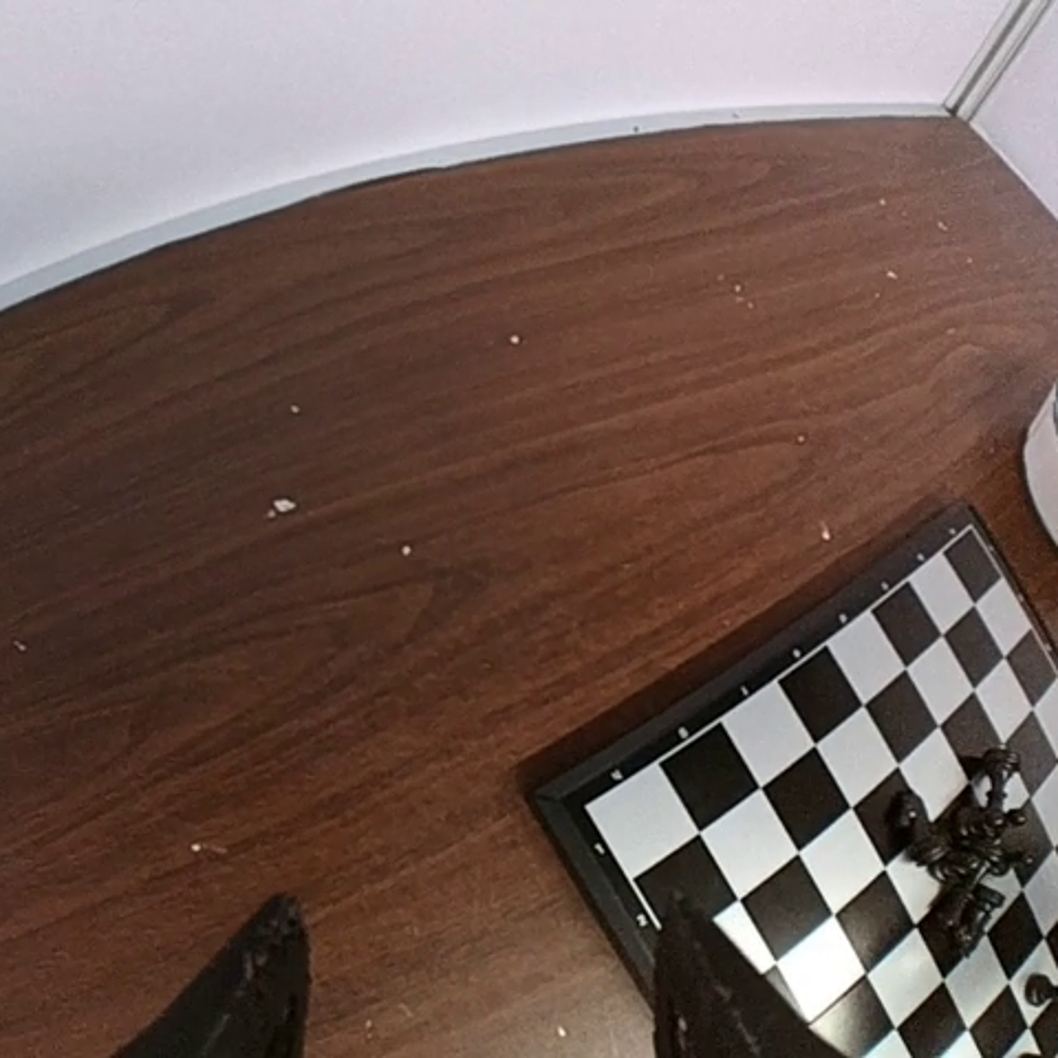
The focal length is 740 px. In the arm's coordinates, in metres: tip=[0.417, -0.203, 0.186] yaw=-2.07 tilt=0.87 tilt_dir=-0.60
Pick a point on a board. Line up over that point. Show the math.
Board: at (748, 799)
Where the gripper would land: (425, 899)
Offset right in the image: about 0.123 m
Offset up in the image: about 0.034 m
Image right, in the arm's axes = (cos(yaw), sin(yaw)) = (cos(-2.07), sin(-2.07)) = (-0.479, -0.878)
Image up, in the arm's axes = (-sin(yaw), cos(yaw)) = (0.878, -0.479)
Move = offset right * image right + offset up * image up = 0.123 * (-0.479, -0.878) + 0.034 * (0.878, -0.479) = (-0.029, -0.124) m
Target = tip + move = (0.417, -0.203) + (-0.029, -0.124) = (0.388, -0.327) m
Length of the move = sqrt((-0.029)^2 + (-0.124)^2) = 0.127 m
Lined up to begin with (within 0.02 m)? 0.127 >= 0.02, so no
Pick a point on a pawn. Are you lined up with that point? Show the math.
Pawn: at (1041, 990)
Where the gripper would land: (425, 899)
Offset right in the image: about 0.282 m
Offset up in the image: about -0.076 m
Image right, in the arm's axes = (cos(yaw), sin(yaw)) = (cos(-2.07), sin(-2.07)) = (-0.479, -0.878)
Image up, in the arm's axes = (-sin(yaw), cos(yaw)) = (0.878, -0.479)
Move = offset right * image right + offset up * image up = 0.282 * (-0.479, -0.878) + (-0.076) * (0.878, -0.479) = (-0.202, -0.211) m
Target = tip + move = (0.417, -0.203) + (-0.202, -0.211) = (0.215, -0.414) m
Length of the move = sqrt((-0.202)^2 + (-0.211)^2) = 0.292 m
Lined up (within 0.02 m)? 0.292 >= 0.02, so no
